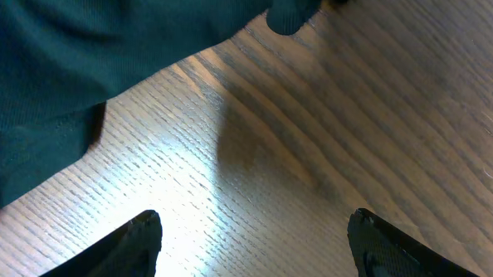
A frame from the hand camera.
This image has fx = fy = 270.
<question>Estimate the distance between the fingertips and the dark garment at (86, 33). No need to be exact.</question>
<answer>About 109 millimetres</answer>
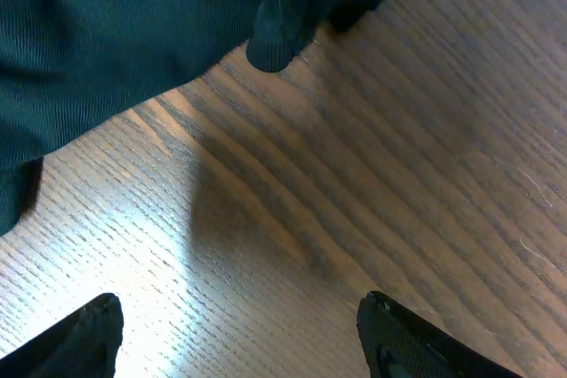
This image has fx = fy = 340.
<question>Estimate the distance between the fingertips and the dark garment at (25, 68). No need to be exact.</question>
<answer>About 110 millimetres</answer>
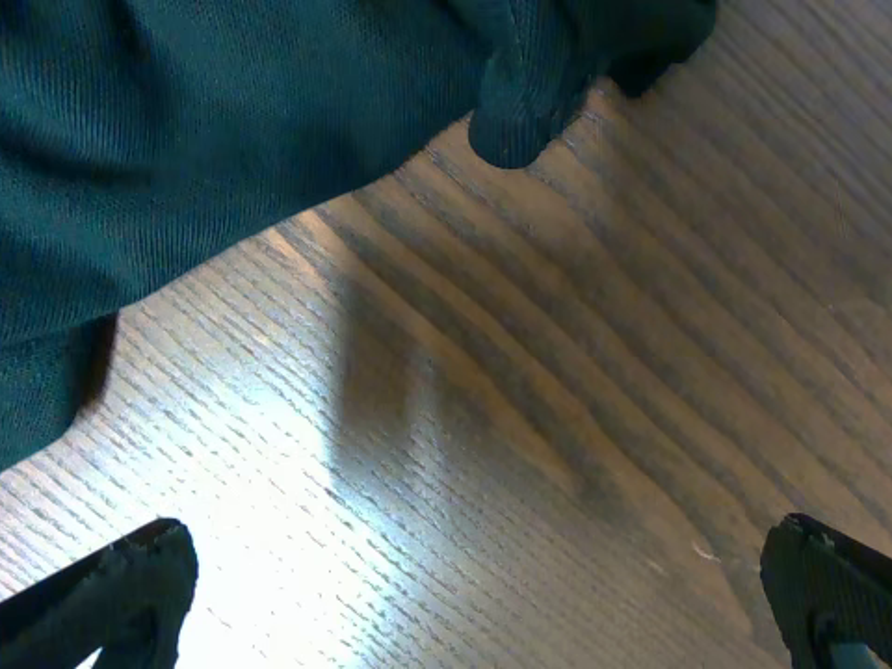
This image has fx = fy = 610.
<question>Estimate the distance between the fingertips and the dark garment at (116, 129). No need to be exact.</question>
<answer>About 110 millimetres</answer>
